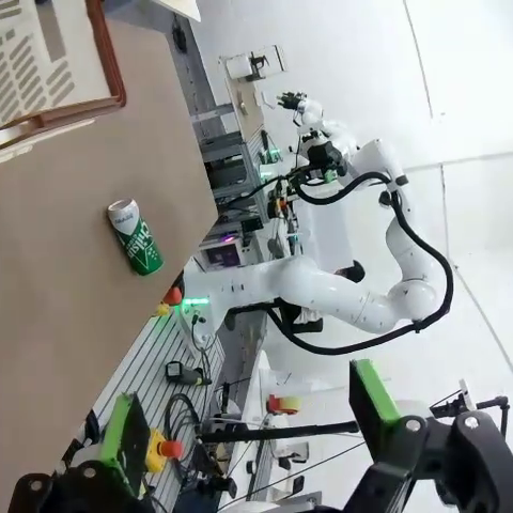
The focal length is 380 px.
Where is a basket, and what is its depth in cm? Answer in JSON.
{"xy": [102, 66], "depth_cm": 29.3}
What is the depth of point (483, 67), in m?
3.201
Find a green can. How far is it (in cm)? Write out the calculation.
Location: (136, 238)
Opposite edges: (117, 201), (152, 272)
Apparent span = √((152 − 117)² + (272 − 201)²) = 79 px
Physical span ≈ 14.2 cm
Distance = focal length × physical span ÷ apparent span = 380 × 14.2 ÷ 79 = 68.3 cm
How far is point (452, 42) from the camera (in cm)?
317.6
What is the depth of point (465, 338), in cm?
339.3
